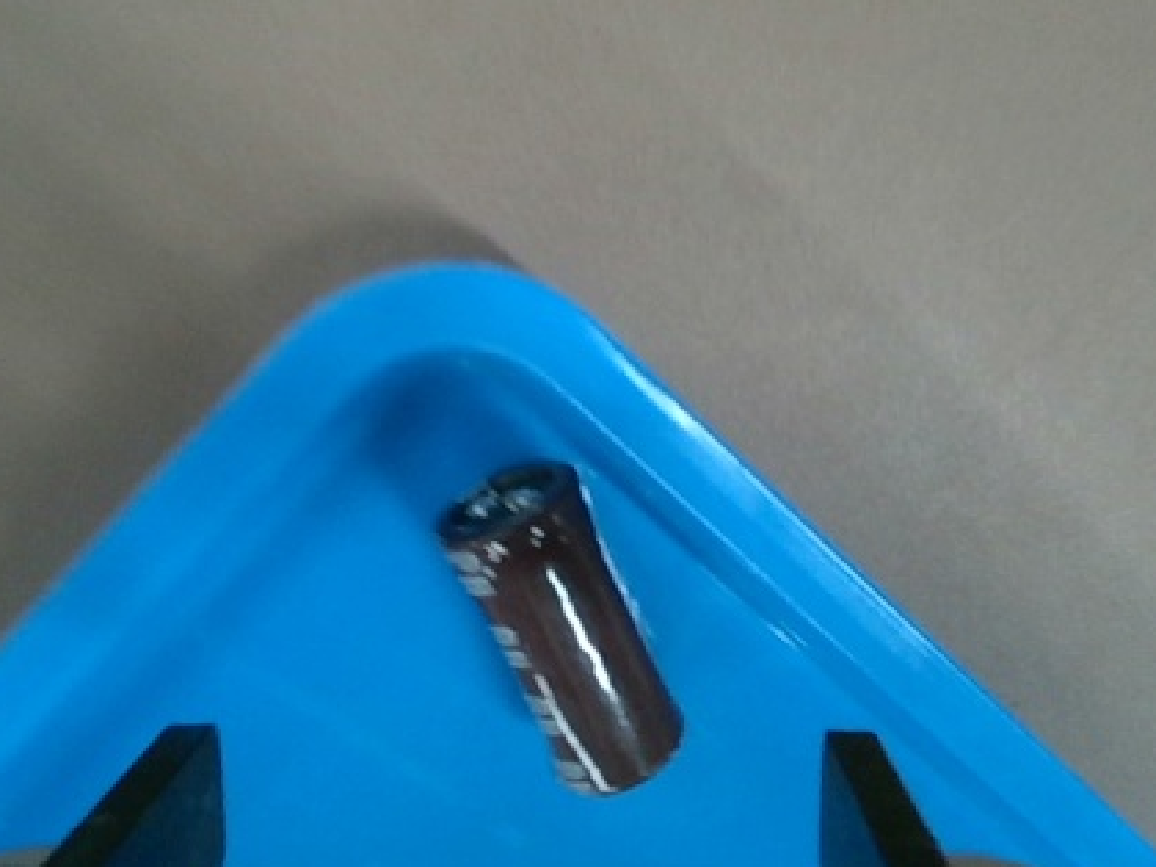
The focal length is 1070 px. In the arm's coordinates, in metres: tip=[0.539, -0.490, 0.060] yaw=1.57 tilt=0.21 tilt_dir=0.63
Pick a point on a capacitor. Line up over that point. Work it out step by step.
Capacitor: pixel (564, 628)
Spot straight below the gripper: (506, 660)
Offset right in the image ≈ 0.011 m
Offset up in the image ≈ 0.007 m
Image right, in the arm's axes = (cos(yaw), sin(yaw)) = (cos(1.57), sin(1.57)) = (0.001, 1.000)
Image up, in the arm's axes = (-sin(yaw), cos(yaw)) = (-1.000, 0.001)
Move = offset right × image right + offset up × image up = 0.011 × (0.001, 1.000) + 0.007 × (-1.000, 0.001) = (-0.007, 0.011) m
Target = tip + move = (0.539, -0.490) + (-0.007, 0.011) = (0.532, -0.479) m
Distance to move = √((-0.007)² + 0.011²) = 0.013 m
Lined up before the move (within 0.02 m)? 0.013 < 0.02, so yes
